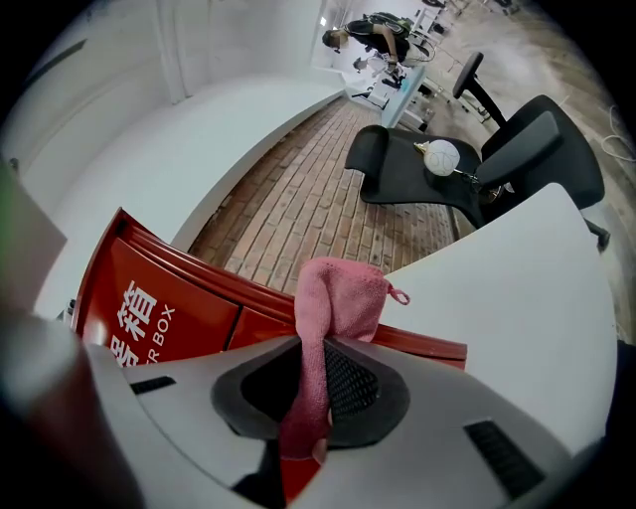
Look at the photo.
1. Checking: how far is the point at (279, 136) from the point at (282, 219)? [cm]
In the real scene, the point at (279, 136) and the point at (282, 219) are separated by 58.5 cm, point to point.
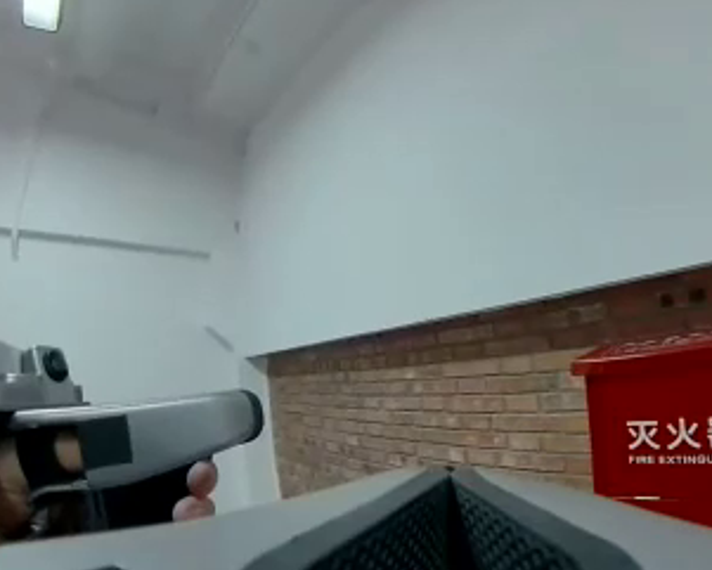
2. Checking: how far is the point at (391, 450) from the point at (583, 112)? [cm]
In the real scene, the point at (391, 450) and the point at (583, 112) are separated by 139.1 cm, point to point.
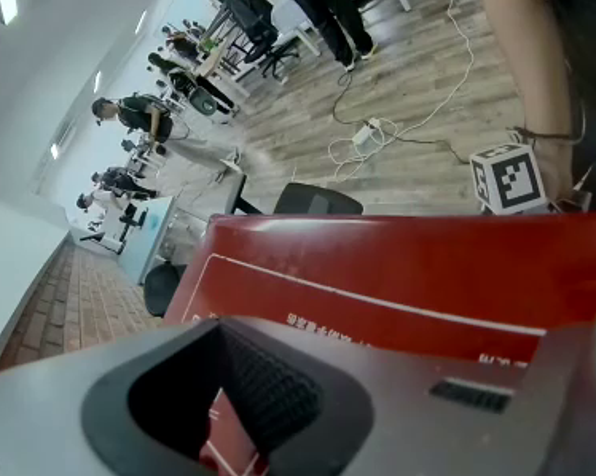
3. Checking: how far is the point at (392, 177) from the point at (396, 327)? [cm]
In the real scene, the point at (392, 177) and the point at (396, 327) are separated by 184.2 cm, point to point.
